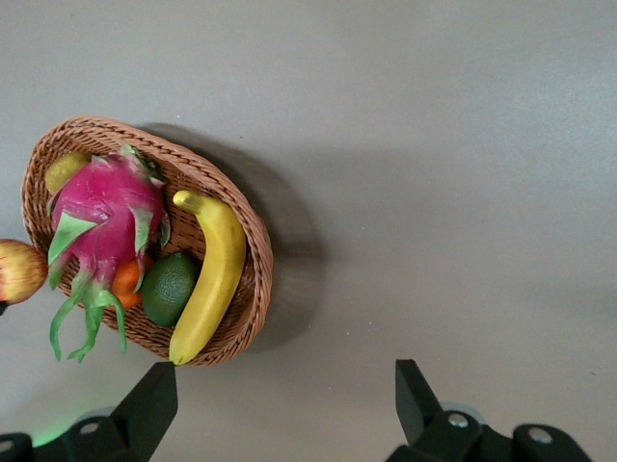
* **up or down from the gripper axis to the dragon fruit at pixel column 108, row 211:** up
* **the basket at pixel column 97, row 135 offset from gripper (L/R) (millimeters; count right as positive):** -219
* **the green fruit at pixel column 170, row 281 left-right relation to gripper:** left
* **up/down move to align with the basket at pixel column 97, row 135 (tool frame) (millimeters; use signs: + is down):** -137
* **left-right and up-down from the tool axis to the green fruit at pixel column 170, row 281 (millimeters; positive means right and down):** [-139, +21]
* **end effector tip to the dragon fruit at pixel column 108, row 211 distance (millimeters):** 292
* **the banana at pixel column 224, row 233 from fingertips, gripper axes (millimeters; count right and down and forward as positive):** [-74, -34, +215]
